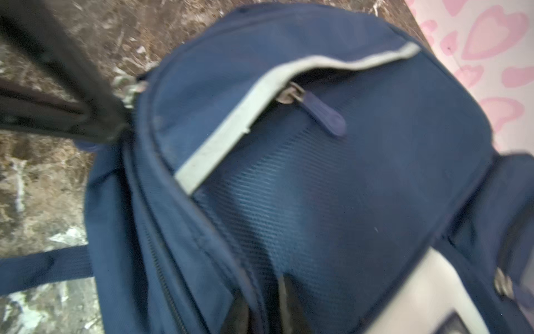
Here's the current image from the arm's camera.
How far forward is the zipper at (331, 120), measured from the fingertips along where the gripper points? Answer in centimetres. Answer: ~5.0cm
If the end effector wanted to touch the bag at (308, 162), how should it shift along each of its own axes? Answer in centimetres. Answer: 2.6cm right, then 4.3cm up, then 3.2cm forward
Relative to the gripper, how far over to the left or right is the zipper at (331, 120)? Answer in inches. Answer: 1.6in right
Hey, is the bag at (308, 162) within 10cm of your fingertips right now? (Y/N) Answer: Y
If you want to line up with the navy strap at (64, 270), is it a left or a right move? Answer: Left
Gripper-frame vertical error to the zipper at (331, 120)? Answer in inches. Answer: 2.4in up
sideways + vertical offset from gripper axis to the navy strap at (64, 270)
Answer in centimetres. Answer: 15.6cm left, then 4.6cm down
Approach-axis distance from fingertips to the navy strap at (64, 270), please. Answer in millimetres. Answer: ~37mm
